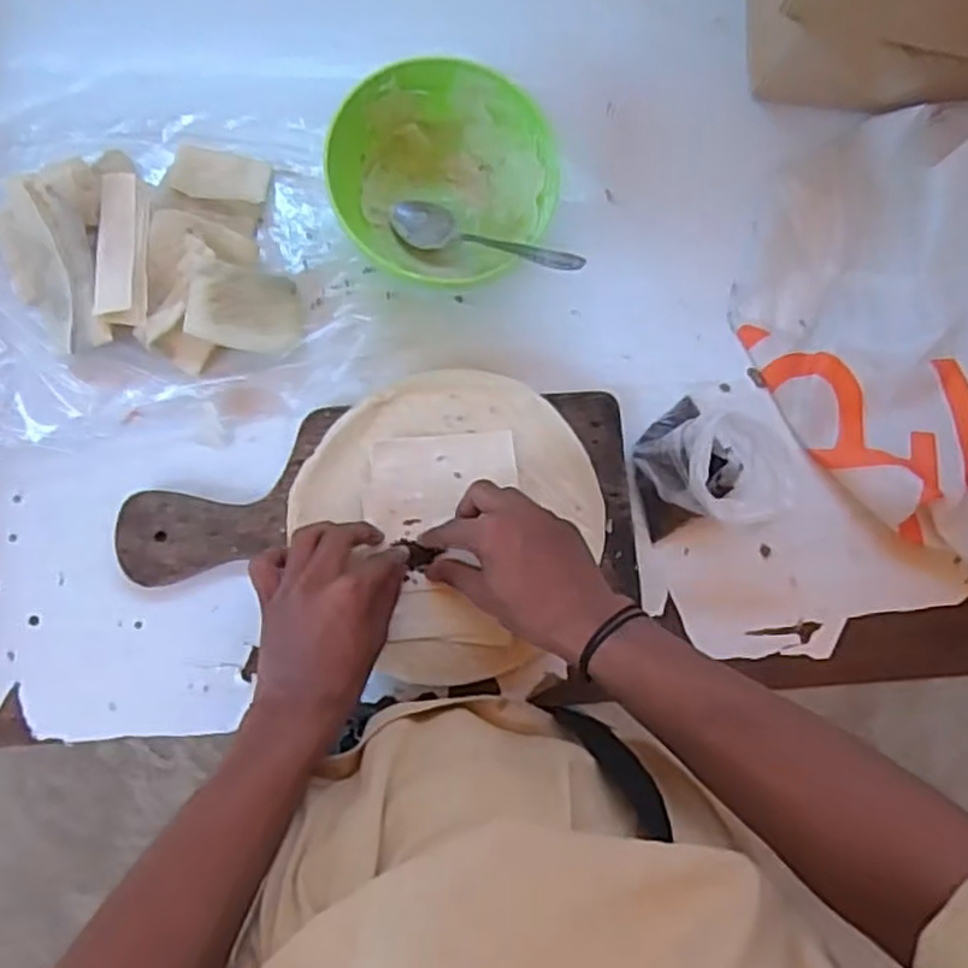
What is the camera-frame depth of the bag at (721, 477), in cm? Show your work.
Edges: (633, 468), (790, 468)
Real size parallel to the image plane ≈ 11.0 cm
Size in the image = 790 − 633 = 157 px
Focal length ≈ 820 px
Depth = focal length × real size ÷ size in the image = 820 × 11.0 ÷ 157 = 57.5 cm
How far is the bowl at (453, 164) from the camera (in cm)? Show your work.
Edges: (324, 172), (561, 172)
Real size parallel to the image plane ≈ 16.6 cm
Size in the image = 561 − 324 = 237 px
Depth = focal length × real size ÷ size in the image = 820 × 16.6 ÷ 237 = 57.4 cm
